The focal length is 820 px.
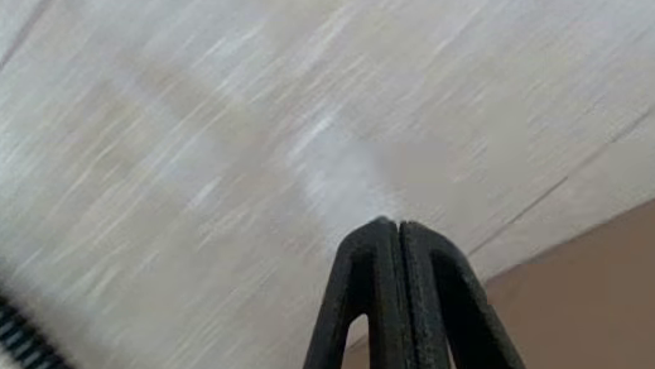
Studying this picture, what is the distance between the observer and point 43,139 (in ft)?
1.134

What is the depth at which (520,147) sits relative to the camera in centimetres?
35.0

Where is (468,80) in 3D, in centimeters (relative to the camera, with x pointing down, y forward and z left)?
(-4.1, 33.8, -5.7)

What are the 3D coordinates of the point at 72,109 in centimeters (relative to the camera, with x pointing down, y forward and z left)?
(-3.0, 34.0, 10.4)

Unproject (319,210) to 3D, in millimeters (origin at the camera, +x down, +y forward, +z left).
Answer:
(12, 361, 4)

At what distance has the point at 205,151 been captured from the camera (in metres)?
0.349

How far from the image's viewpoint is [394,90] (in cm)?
33.9

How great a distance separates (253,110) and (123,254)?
0.092 m

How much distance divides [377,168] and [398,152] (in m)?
0.011

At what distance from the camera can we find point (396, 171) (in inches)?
13.95

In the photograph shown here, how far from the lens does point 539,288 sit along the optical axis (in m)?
0.333

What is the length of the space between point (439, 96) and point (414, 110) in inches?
0.46

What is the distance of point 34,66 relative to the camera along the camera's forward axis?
1.089 feet

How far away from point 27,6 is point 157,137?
69mm

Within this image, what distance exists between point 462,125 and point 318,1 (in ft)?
0.255

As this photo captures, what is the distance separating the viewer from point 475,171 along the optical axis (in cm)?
35.4

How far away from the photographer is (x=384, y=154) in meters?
0.351

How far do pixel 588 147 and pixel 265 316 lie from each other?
0.164 meters
